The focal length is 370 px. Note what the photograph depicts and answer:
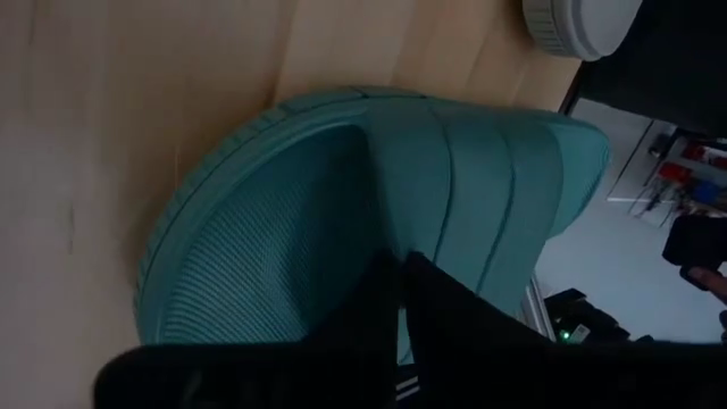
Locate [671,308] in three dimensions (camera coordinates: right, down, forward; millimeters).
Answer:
(2002, 660, 2378)

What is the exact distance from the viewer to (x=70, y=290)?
0.104 metres

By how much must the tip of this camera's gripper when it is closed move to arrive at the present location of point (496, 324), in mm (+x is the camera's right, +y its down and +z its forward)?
(13, 1, -46)

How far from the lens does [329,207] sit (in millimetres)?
125

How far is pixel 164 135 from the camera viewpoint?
101 mm

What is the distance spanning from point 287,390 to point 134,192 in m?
0.091

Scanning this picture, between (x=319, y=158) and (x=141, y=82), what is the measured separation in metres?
0.051

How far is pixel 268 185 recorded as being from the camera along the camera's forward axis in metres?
0.109

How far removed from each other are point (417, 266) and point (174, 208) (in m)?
0.066

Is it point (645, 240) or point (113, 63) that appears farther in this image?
point (645, 240)

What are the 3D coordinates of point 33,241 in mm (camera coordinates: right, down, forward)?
(-85, 9, 93)

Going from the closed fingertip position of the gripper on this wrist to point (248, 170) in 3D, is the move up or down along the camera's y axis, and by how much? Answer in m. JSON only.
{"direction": "up", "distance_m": 0.029}

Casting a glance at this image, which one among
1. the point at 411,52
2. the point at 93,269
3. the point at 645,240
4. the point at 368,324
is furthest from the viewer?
the point at 645,240

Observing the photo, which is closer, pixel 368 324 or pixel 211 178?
pixel 368 324

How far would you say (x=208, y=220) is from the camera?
10.0 cm

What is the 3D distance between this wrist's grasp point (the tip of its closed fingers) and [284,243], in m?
0.039

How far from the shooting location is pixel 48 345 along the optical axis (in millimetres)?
107

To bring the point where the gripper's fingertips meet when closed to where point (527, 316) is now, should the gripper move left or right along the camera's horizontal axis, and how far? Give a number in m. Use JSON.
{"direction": "right", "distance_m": 0.101}

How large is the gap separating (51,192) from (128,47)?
4.1cm

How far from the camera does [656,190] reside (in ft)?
7.681

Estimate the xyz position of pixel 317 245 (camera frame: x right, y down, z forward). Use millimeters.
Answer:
(-17, 13, 127)

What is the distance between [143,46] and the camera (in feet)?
0.293

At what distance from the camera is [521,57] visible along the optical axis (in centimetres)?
18.8

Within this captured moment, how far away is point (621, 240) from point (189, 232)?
2.652 meters

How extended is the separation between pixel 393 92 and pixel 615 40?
0.117m

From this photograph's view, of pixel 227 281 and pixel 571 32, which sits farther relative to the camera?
pixel 571 32

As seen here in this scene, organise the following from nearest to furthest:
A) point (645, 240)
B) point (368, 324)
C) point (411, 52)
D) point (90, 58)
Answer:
point (368, 324) → point (90, 58) → point (411, 52) → point (645, 240)
